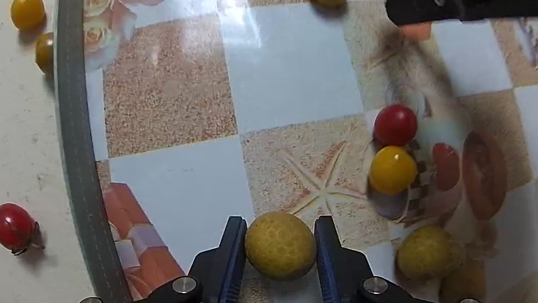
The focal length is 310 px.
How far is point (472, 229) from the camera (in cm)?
15.5
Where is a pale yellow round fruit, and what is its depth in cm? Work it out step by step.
Position in the image: (279, 245)
Opposite edges: (280, 211), (280, 279)
Apparent span = 279 - 211 = 68 px
True span ≈ 2.4 cm
Distance = focal length × true span / apparent span = 310 × 2.4 / 68 = 10.9 cm
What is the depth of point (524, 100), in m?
0.18
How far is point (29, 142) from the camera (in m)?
0.12
